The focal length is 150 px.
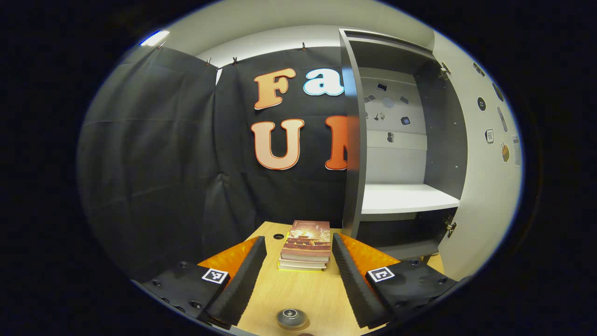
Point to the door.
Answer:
(489, 163)

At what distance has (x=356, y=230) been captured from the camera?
1.089 ft

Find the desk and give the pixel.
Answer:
(298, 289)

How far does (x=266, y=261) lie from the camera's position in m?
0.503

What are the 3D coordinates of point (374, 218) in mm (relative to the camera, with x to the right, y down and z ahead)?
(339, 254, 564)

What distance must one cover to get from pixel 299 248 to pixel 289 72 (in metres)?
1.056

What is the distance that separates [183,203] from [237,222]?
40.8 cm

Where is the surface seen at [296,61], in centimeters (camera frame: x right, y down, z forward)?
(-1.3, -80.0, 74.6)

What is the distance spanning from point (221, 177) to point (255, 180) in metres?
0.243

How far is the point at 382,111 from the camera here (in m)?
0.538

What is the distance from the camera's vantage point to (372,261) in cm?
8.0

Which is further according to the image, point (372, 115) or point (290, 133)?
point (290, 133)

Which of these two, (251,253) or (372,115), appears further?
(372,115)

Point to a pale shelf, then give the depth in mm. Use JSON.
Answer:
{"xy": [406, 198], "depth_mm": 348}

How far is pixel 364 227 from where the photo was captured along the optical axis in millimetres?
536

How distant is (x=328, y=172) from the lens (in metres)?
0.761

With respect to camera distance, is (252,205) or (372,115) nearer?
(372,115)

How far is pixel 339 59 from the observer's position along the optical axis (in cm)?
67.7

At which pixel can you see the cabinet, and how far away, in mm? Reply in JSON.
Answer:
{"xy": [401, 153], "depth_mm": 539}

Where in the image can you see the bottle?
(292, 318)

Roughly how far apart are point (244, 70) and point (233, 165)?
0.804 metres

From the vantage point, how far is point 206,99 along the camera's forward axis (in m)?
0.787
